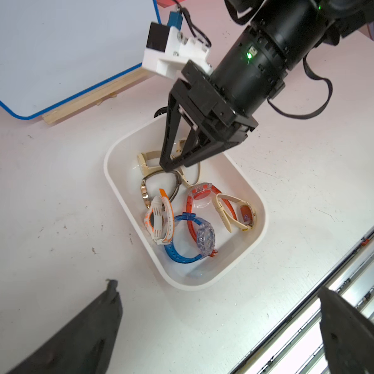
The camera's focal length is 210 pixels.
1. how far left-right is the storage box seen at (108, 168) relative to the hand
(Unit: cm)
16.2 centimeters left
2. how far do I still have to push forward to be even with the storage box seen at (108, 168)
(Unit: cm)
22.7 centimeters
